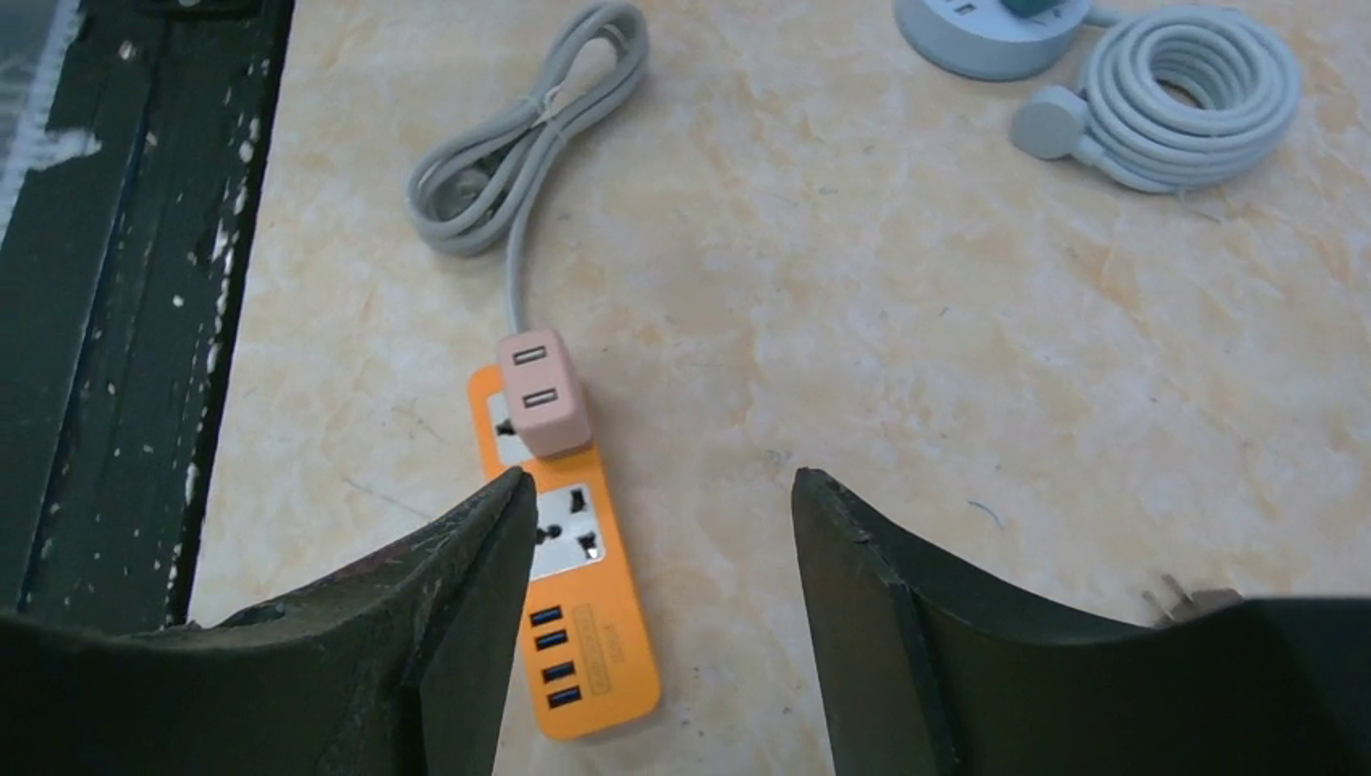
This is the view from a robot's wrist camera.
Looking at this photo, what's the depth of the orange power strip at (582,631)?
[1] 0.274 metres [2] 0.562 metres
[1] 0.274 metres

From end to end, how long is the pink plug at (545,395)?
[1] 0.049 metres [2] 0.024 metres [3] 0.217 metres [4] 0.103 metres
[1] 0.049 metres

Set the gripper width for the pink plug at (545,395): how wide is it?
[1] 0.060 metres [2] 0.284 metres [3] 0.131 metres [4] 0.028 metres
[4] 0.028 metres

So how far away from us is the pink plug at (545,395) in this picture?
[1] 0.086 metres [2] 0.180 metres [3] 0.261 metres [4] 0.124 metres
[3] 0.261 metres

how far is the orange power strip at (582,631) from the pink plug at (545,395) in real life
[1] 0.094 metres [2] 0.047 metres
[1] 0.094 metres

